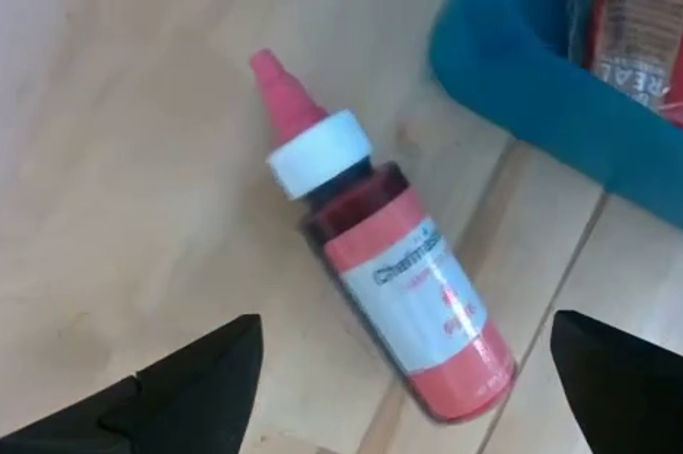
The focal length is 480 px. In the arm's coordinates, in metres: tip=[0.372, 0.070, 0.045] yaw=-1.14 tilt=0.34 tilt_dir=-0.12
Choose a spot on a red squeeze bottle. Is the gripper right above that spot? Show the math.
Red squeeze bottle: at (392, 272)
Where the gripper would land: (400, 320)
Offset right in the picture ≈ -0.003 m
Offset up in the picture ≈ 0.013 m
Picture right, in the arm's axes = (cos(yaw), sin(yaw)) = (cos(-1.14), sin(-1.14)) = (0.418, -0.909)
Picture up, in the arm's axes = (-sin(yaw), cos(yaw)) = (0.909, 0.418)
Move = offset right × picture right + offset up × picture up = -0.003 × (0.418, -0.909) + 0.013 × (0.909, 0.418) = (0.011, 0.008) m
New position = tip + move = (0.372, 0.070) + (0.011, 0.008) = (0.383, 0.078) m
Length of the move = √(0.011² + 0.008²) = 0.014 m
Lined up (within 0.02 m)? 0.014 < 0.02, so yes
